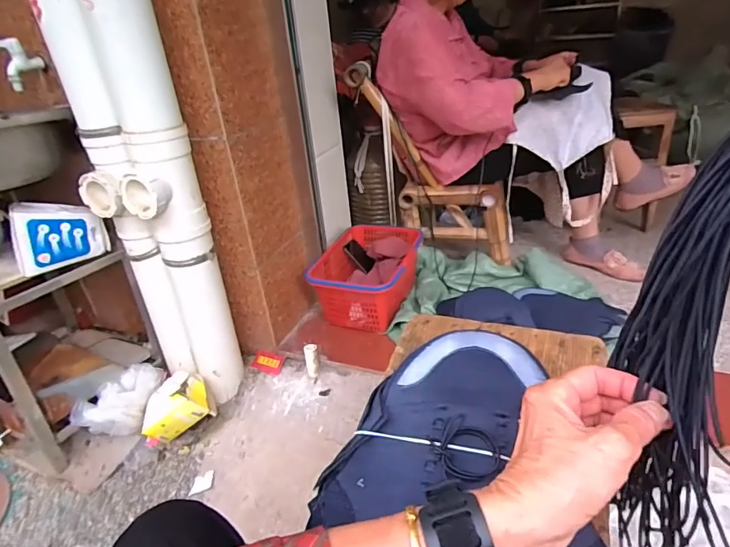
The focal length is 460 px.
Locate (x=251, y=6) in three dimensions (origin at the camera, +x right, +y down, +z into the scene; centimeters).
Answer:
(-24.0, -56.5, 96.6)

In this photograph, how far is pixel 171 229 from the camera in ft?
3.059

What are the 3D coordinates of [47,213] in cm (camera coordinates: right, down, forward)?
(-66.1, -12.6, 95.0)

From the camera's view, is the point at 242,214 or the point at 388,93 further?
the point at 388,93

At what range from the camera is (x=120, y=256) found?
3.651 feet

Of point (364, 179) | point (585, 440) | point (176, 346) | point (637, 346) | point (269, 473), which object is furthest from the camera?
point (364, 179)

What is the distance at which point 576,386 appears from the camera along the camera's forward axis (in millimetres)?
311

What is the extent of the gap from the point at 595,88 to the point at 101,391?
54.69 inches

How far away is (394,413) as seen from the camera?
43.4cm

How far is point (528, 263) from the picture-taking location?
1312 mm

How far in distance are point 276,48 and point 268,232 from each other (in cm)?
41.8

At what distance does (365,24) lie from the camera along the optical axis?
219.3cm

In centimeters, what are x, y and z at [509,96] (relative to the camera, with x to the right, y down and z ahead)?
(32.6, -40.1, 102.9)

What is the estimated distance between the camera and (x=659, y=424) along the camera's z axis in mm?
287

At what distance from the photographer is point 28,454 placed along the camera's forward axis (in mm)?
1061

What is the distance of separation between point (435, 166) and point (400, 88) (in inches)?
8.65

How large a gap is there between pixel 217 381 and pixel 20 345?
0.530m

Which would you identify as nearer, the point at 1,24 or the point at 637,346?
the point at 637,346

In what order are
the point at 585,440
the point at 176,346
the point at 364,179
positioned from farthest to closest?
the point at 364,179
the point at 176,346
the point at 585,440

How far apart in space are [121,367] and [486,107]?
102.0 cm

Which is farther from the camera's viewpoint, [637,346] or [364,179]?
[364,179]

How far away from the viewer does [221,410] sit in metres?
1.097

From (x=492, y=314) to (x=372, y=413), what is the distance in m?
0.700
